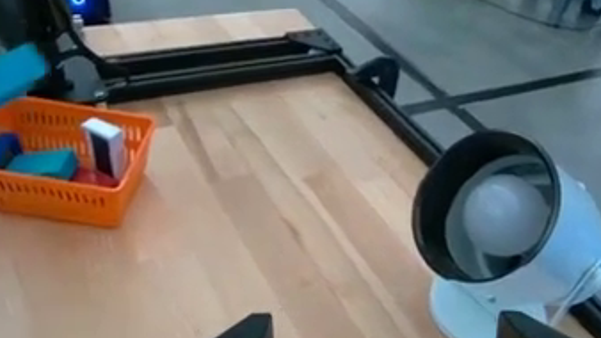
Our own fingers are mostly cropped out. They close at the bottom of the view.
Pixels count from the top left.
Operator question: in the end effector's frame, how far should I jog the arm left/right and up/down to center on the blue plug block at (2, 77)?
Left: 186mm, then up: 29mm

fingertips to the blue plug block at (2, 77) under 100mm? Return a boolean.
False

